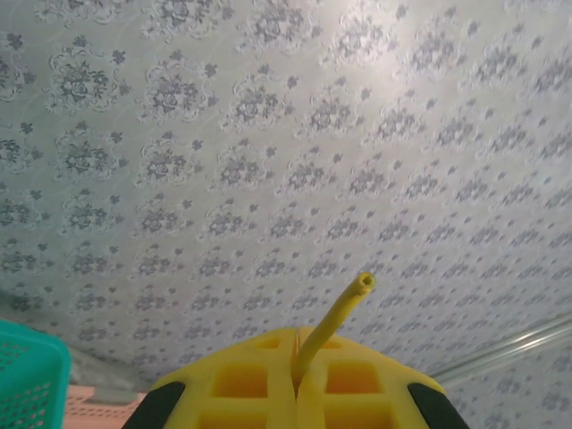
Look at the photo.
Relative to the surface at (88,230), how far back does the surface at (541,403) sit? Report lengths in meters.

0.309 m

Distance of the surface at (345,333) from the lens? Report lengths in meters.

0.716 m

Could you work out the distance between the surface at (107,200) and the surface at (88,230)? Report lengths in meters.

0.058 m

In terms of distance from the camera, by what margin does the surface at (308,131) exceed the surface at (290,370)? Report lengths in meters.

0.352 m

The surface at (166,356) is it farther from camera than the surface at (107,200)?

Yep

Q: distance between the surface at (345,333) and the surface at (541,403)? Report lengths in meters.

0.476 m

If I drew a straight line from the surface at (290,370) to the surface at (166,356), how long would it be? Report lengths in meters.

0.685 m

